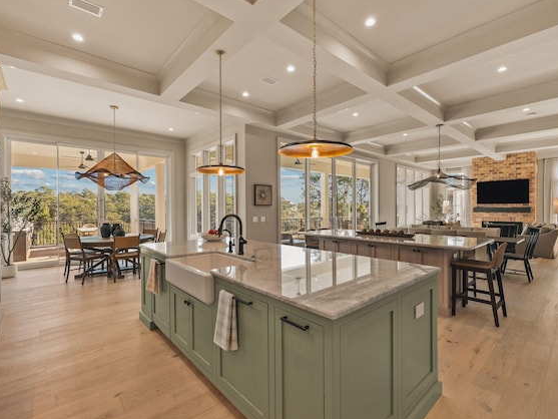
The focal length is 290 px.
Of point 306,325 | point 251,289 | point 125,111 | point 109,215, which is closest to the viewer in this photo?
point 306,325

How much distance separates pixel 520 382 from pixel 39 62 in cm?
557

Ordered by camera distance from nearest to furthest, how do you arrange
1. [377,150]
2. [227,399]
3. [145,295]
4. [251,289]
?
1. [251,289]
2. [227,399]
3. [145,295]
4. [377,150]

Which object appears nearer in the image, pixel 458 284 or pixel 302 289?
pixel 302 289

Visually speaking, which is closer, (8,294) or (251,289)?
(251,289)

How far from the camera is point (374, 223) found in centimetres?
947

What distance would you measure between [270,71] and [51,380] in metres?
4.15

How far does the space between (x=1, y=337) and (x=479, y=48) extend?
19.1 ft

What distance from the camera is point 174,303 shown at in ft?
8.47

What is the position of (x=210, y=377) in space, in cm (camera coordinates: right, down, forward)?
(-48, 120, 210)

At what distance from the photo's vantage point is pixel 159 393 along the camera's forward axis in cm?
213

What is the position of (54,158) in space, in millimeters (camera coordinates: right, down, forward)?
(-4993, -1126, 6625)

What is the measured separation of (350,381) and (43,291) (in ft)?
17.1

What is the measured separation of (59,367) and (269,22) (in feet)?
11.5

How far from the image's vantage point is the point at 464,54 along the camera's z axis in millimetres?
3236

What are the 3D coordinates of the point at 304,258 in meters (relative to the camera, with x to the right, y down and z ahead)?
(0.21, 0.41, 2.47)

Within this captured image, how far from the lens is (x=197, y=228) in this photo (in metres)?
8.08

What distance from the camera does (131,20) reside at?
308 cm

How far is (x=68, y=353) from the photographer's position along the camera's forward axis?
2722 mm

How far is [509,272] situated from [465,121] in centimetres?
311

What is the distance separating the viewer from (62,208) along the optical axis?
675 centimetres

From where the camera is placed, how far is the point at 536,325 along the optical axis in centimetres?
318

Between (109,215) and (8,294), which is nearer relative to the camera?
(8,294)
